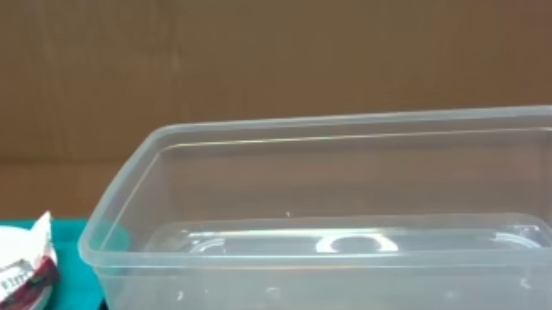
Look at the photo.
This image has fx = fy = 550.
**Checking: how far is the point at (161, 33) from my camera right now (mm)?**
588 mm, roughly.

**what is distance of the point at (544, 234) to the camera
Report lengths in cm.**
The depth is 43.5 cm.

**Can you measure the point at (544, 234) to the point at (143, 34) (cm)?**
Somewhere around 42.6 cm.

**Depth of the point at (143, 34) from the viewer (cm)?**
58.9 cm.

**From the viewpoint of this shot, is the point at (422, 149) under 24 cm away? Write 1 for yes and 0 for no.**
0

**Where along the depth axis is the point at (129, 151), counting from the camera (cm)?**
It's about 65.4 cm away.

